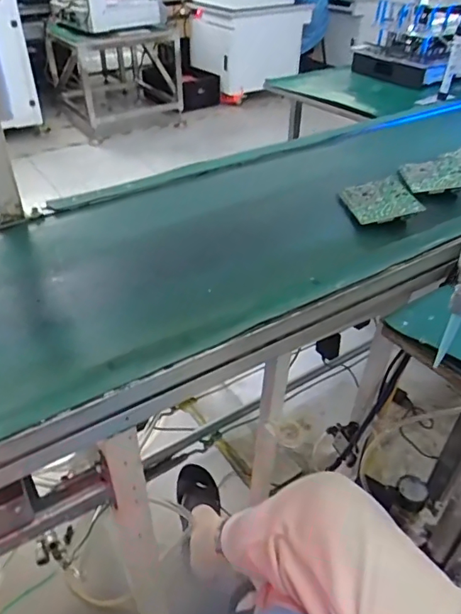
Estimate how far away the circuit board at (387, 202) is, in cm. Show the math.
Edge pixels: (339, 195), (425, 209)
Actual size ≈ 14.6 cm
Size in pixels = √((425 − 339)² + (209 − 195)²) = 87 px
Focal length ≈ 480 px
Depth = focal length × actual size / size in pixels = 480 × 14.6 / 87 = 80.6 cm
